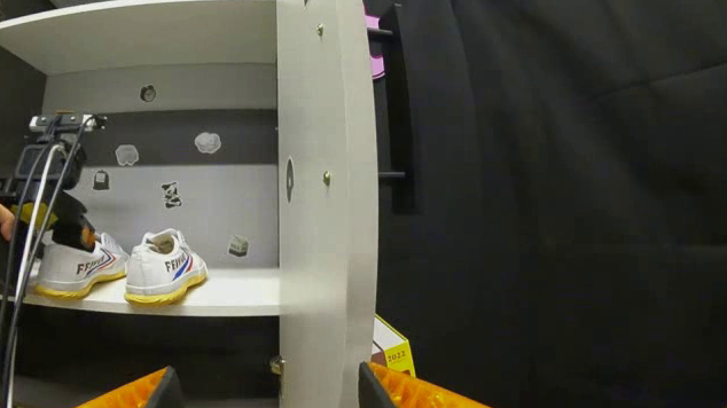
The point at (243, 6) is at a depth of 17.0 inches.
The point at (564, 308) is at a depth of 30.5 inches.
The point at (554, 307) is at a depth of 31.6 inches.
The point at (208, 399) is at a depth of 17.1 inches.
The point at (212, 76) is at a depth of 24.9 inches.
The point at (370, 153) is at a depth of 6.9 inches.
